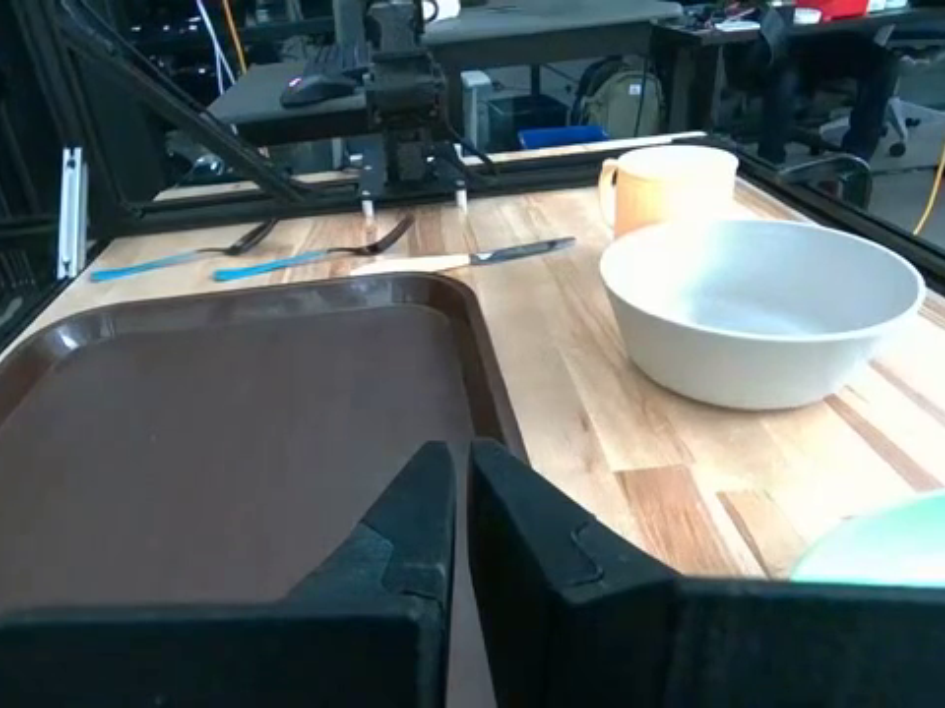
[request] Which half of the picture (left or right) would you mask so that the mug stays visible?
[reply] left
[request] If the camera pans steadily, which direction, right or left, makes the white bowl @ [760, 303] drop out of view soonest?
[reply] left
[request] Where would you grab the white bowl @ [760, 303], its left or right side, to pull it out toward the nearest side edge of the image?
[reply] right
